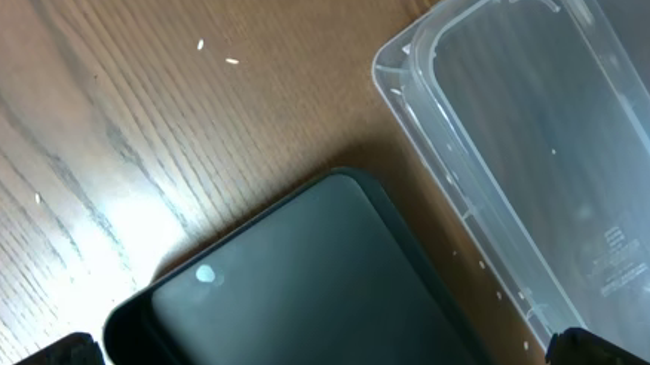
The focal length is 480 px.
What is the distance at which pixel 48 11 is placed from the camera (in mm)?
289

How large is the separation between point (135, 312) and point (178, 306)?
0.094 ft

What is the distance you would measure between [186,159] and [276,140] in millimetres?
59

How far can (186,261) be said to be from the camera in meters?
0.315

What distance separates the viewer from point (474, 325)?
33.2cm

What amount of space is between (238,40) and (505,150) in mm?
184

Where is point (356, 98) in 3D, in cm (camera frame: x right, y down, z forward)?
(2.0, -5.3, 30.6)

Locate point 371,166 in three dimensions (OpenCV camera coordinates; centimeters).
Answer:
(3.0, -1.0, 31.3)

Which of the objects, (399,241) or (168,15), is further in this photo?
(399,241)

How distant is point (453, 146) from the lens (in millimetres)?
312

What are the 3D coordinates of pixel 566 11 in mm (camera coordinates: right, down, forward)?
(152, -108, 304)

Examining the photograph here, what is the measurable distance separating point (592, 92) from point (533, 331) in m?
0.166

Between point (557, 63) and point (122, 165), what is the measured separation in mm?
285

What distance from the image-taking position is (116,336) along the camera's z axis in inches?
12.58

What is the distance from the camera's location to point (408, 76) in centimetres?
30.5

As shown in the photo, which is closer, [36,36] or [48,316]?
[36,36]

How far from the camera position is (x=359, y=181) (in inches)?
12.35

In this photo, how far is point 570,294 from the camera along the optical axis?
0.330 metres

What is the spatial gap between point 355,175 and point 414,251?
0.213ft

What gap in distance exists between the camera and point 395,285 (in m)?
0.325
